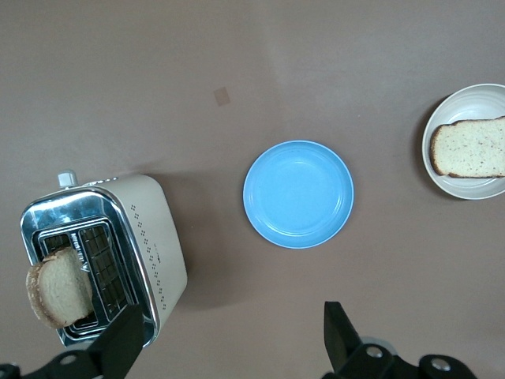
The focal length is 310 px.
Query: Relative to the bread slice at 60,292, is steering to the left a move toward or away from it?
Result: toward
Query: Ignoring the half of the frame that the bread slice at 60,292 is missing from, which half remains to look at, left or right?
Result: left
